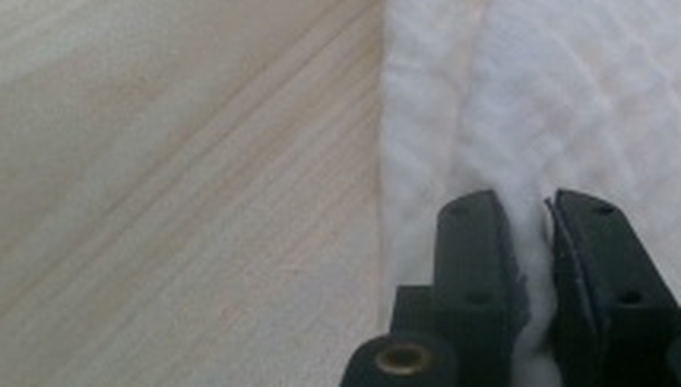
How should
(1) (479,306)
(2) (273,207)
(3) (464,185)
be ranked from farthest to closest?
1. (2) (273,207)
2. (3) (464,185)
3. (1) (479,306)

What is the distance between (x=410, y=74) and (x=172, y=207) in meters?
0.052

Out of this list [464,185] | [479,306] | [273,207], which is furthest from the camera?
[273,207]

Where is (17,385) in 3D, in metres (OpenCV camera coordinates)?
(-0.051, 0.031, 0.120)

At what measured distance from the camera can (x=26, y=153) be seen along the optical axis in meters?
0.142

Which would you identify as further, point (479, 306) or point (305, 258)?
point (305, 258)

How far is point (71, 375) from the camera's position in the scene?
120mm

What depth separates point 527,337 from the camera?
93 mm

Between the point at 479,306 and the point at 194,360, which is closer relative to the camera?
the point at 479,306

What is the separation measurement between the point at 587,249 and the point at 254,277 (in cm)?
6.5

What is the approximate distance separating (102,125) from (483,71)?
2.97 inches

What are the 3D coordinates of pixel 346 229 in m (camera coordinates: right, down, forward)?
(0.002, 0.007, 0.131)

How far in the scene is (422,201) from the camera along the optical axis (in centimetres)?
11.8

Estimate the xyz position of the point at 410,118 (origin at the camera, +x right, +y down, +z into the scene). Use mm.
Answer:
(14, -14, 132)

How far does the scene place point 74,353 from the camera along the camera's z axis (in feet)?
0.400

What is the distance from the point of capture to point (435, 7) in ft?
0.495

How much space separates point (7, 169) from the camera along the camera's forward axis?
141 millimetres

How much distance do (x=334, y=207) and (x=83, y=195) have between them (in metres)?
0.046

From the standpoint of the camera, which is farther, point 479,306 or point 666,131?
point 666,131

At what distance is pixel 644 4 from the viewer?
5.74 inches

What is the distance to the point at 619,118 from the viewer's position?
0.125 m

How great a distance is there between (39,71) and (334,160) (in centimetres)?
6.3

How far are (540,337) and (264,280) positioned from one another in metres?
0.054
